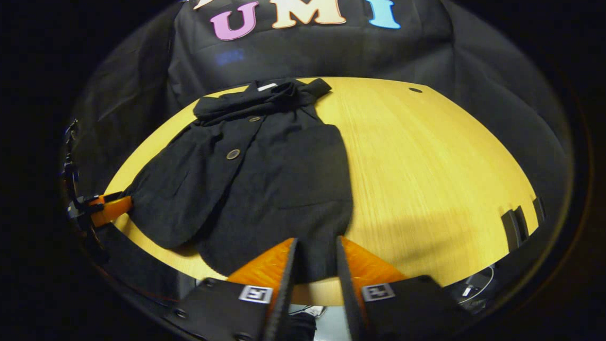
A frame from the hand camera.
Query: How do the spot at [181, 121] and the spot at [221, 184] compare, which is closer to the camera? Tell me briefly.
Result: Going with the spot at [221, 184].
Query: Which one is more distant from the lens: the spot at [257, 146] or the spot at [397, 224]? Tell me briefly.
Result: My answer is the spot at [257, 146].
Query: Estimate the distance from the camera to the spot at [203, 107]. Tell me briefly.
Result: Roughly 37.9 cm.
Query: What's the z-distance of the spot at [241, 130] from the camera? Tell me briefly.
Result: Roughly 32.8 cm.
